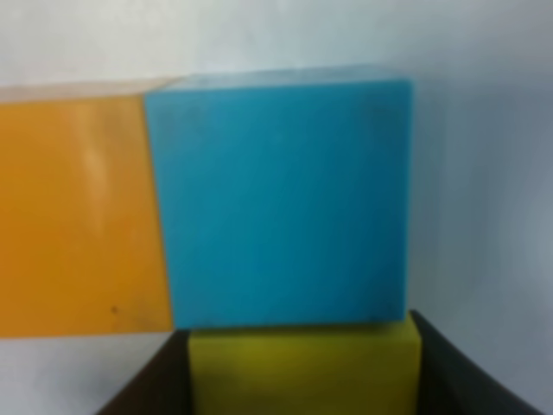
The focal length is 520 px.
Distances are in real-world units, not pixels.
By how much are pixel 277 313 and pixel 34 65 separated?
85 millimetres

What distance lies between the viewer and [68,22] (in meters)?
0.125

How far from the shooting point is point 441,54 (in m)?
0.127

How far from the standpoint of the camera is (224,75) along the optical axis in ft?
0.398

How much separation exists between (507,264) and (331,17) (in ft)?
0.265

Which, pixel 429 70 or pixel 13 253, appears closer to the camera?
pixel 13 253

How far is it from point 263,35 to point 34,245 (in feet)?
0.228

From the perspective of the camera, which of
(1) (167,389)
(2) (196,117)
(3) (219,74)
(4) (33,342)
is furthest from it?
(4) (33,342)

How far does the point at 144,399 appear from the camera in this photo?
0.335 feet

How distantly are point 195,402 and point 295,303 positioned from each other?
0.105 feet

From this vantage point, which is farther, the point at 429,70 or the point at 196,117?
the point at 429,70

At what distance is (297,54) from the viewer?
0.418 ft

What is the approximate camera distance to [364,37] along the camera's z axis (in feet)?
0.414

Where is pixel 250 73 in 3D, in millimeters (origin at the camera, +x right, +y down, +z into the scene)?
(-6, -31, 121)

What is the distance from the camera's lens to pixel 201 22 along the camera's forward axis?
0.125 metres

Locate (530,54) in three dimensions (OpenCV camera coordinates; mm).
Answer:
(61, -37, 128)

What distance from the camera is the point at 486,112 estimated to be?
132 millimetres
